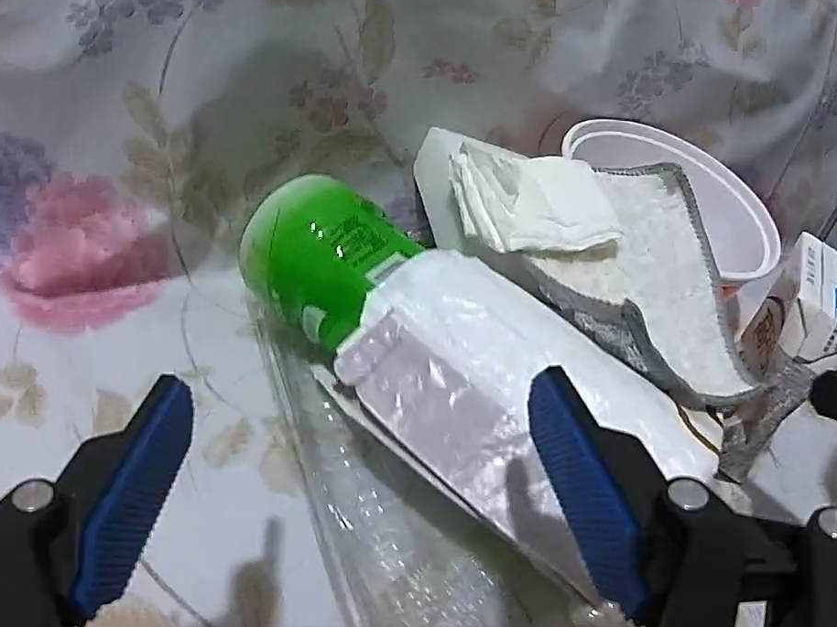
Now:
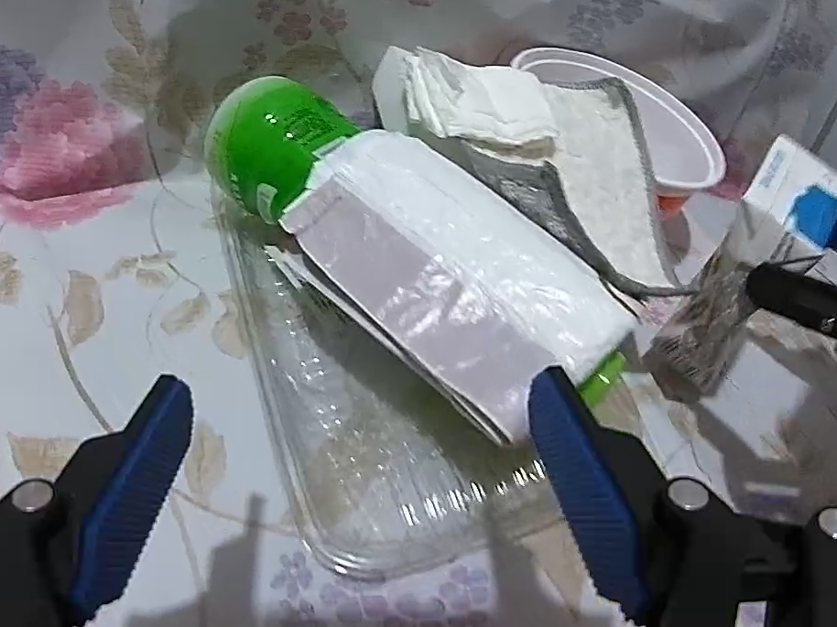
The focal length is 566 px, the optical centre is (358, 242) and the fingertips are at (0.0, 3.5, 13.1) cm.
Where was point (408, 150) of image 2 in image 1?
[470, 276]
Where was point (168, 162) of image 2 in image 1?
[196, 257]
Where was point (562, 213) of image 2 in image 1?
[642, 346]
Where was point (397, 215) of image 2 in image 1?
[465, 360]
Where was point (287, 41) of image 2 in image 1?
[321, 127]
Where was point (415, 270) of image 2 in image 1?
[489, 427]
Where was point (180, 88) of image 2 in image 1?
[207, 181]
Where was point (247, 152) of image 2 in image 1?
[291, 270]
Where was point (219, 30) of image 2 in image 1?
[247, 117]
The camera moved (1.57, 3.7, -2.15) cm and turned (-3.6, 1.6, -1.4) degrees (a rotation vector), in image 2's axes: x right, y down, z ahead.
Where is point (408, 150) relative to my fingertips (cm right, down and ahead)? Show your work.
In image 1: (470, 276)
Lens distortion: small
Corrected for the turn = (470, 276) rotated by (3.6, -1.6, 1.4) degrees = (453, 243)
Shift in y = 243 - 150 = 93 px
Pixels from centre = 243 - 242 = 1 px
Depth = (focal length * move down - pixels from centre * move ahead) / shift = (566 * 3.7 - 1 * (-2.15)) / 93 = (2094.2 - (-2.15)) / 93 = 2096.35 / 93 = 22.5 cm
Right of the camera = (x - centre x) * depth / focal length = (408 - 358) * 22.5 / 566 = 2.0 cm
Down from the camera = (y - centre y) * depth / focal length = (150 - 242) * 22.5 / 566 = -3.7 cm
From the fingertips = (right, down, depth) - fingertips = (2.0, -3.7, 22.5) - (0.0, 3.5, 13.1) = (2.0, -7.2, 9.4) cm
Is that point where the fingertips would close? no
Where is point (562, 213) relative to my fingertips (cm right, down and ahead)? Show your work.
In image 1: (642, 346)
Lens distortion: too large to triangulate
Depth by eye ~ 19.5 cm
Right of the camera ~ 7.4 cm
Down from the camera ~ -1.0 cm
From the fingertips = (right, down, depth) - fingertips = (7.4, -1.0, 19.5) - (0.0, 3.5, 13.1) = (7.4, -4.5, 6.4) cm
Is that point where the fingertips would close? no
